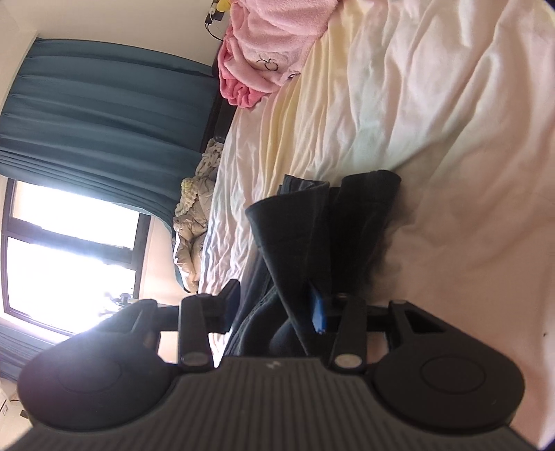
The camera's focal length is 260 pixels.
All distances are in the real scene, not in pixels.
point (172, 230) distance from point (166, 326)	1.57 m
point (349, 304) distance from point (66, 301)	2.39 m
point (134, 218) distance from point (346, 314)	1.98 m
